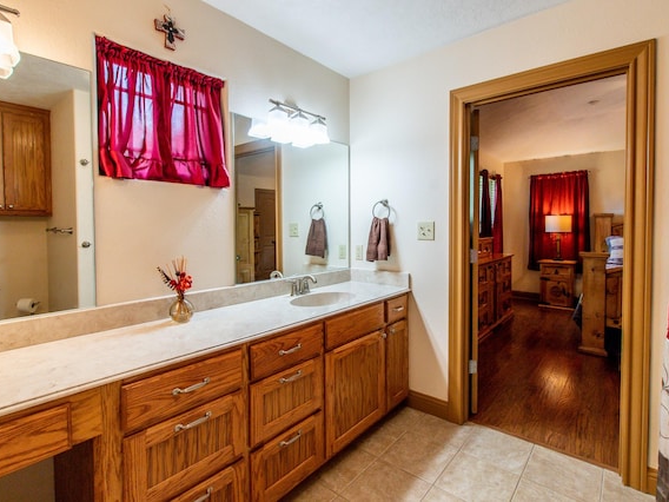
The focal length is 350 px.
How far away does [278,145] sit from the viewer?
7.29 ft

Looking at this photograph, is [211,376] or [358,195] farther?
[358,195]

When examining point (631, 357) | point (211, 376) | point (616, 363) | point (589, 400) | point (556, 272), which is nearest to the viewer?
point (211, 376)

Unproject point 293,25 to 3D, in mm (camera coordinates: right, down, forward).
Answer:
(-224, -1261, 1987)

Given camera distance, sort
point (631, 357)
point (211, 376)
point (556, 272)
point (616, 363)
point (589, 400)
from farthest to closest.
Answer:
1. point (556, 272)
2. point (616, 363)
3. point (589, 400)
4. point (631, 357)
5. point (211, 376)

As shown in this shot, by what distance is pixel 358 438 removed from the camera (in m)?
2.08

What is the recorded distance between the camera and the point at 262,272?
2125 mm

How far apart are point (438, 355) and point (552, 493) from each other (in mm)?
884

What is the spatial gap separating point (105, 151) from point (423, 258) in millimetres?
1805

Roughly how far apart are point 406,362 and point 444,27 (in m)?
2.07

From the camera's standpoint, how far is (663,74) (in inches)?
59.2

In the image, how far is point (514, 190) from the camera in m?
5.73

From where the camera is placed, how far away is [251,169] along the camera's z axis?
2.07 metres

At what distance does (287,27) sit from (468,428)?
2610mm

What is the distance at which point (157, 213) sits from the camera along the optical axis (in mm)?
1679

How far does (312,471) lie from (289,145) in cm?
184

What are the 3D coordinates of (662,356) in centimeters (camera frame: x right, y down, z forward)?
(147, 47, 152)

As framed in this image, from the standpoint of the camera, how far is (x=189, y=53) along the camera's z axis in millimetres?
1761

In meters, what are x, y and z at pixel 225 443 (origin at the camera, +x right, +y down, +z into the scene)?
(-0.40, 0.72, 1.33)

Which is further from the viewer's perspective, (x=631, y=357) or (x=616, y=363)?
(x=616, y=363)

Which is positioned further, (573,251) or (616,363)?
(573,251)

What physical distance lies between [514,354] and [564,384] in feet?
2.17

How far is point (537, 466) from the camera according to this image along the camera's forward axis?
180cm
